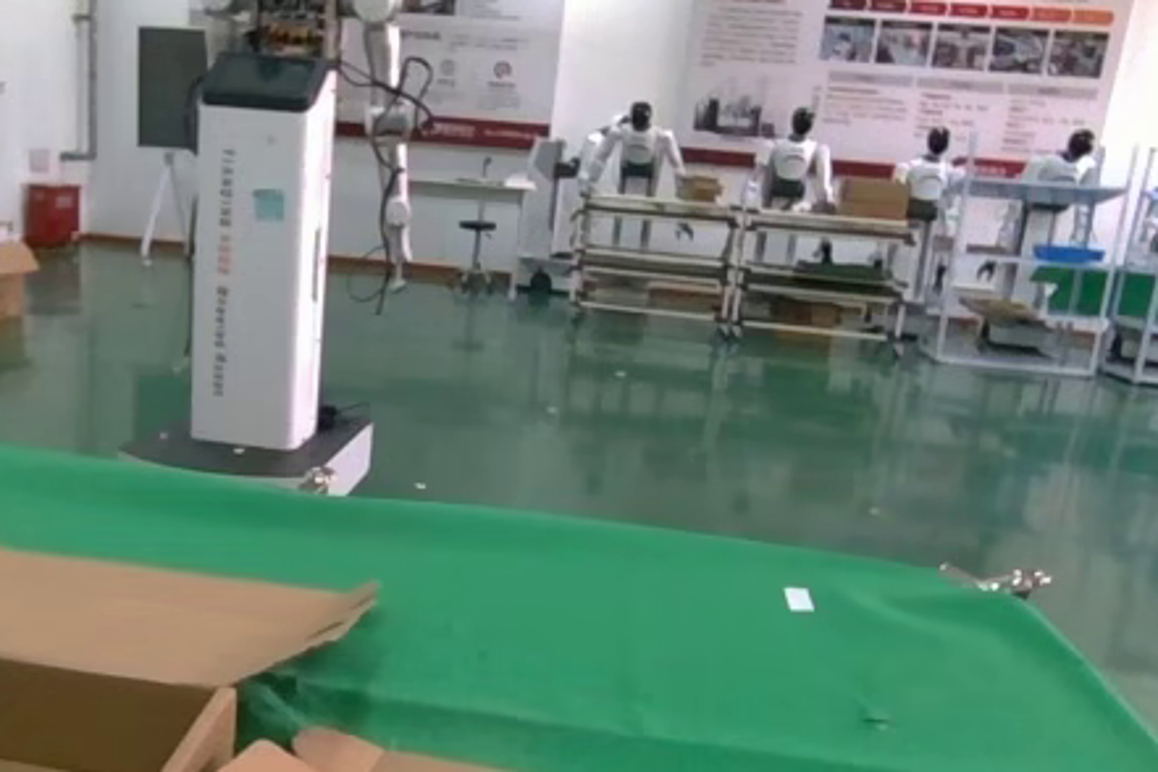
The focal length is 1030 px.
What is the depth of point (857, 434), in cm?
422.6
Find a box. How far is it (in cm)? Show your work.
Pixel: (867, 198)
Opposite edges: (840, 195), (905, 202)
Span in the image = sqrt((905 - 840)**2 + (202 - 195)**2) = 65 px
True span ~ 37.1 cm
Depth = focal length * true span / span in the image = 1030 * 37.1 / 65 = 587.9 cm
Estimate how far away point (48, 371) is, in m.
4.30
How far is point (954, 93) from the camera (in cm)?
627.2
